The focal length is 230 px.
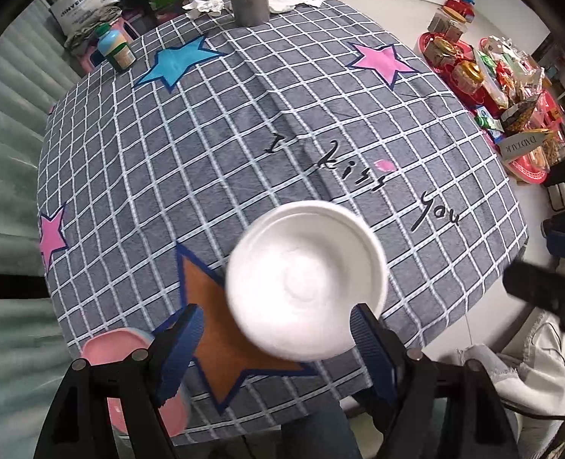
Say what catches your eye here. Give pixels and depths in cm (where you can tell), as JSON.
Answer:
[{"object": "grey cylinder", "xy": [250, 5]}, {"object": "white bowl", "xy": [304, 280], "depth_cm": 22.6}, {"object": "checked tablecloth", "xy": [244, 139], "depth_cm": 26.6}, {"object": "green-capped bottle", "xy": [116, 49]}, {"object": "pink plate", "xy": [112, 347]}]

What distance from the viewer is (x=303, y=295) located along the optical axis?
0.223 m

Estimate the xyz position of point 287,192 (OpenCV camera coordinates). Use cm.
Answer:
(0.6, -4.1, 25.8)

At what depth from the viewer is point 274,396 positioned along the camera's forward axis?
0.208 meters

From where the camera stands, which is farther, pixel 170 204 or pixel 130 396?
pixel 170 204

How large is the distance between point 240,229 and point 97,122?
341 mm

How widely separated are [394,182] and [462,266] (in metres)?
0.147

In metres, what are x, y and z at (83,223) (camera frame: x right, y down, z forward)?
(-0.303, -0.015, 0.259)

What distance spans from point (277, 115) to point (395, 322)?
288 mm

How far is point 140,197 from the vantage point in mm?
261

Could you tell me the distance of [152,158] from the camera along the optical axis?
0.875 ft

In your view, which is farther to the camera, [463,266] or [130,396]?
[463,266]

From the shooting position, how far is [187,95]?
0.276m

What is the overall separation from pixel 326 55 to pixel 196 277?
365mm

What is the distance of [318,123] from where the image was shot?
0.266m

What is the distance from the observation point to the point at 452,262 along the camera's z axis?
0.779 ft

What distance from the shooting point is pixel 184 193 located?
0.260m
